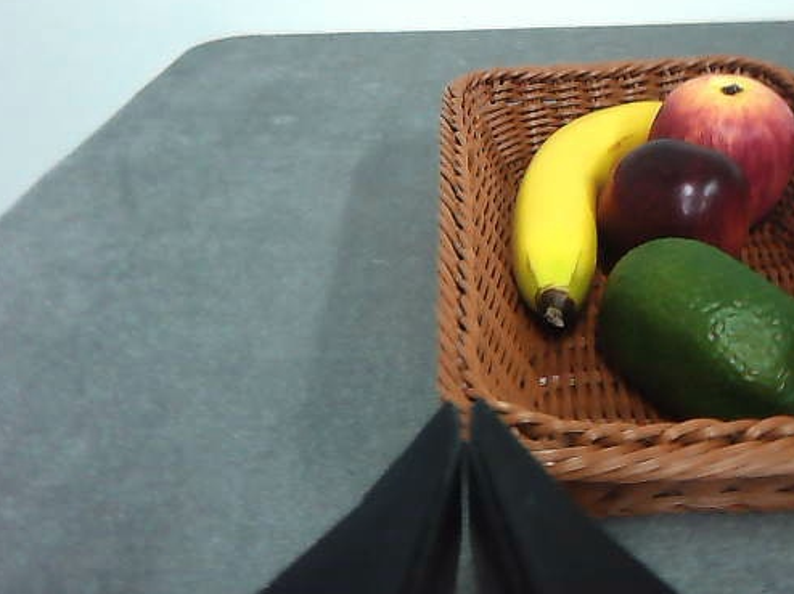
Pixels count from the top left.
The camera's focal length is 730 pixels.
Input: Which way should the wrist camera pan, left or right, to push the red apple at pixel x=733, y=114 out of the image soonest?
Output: left
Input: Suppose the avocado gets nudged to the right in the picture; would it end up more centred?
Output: no
